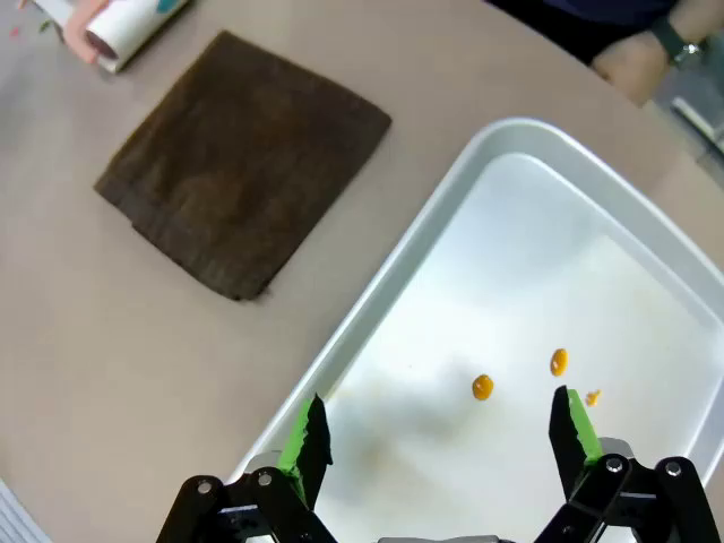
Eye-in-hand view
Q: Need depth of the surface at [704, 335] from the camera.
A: 23.7 centimetres
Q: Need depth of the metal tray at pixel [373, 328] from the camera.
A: 24.3 centimetres
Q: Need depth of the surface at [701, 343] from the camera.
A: 23.6 centimetres
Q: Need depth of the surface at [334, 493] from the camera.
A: 22.9 centimetres
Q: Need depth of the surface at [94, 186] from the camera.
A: 25.5 centimetres
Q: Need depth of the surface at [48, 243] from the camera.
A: 26.1 centimetres
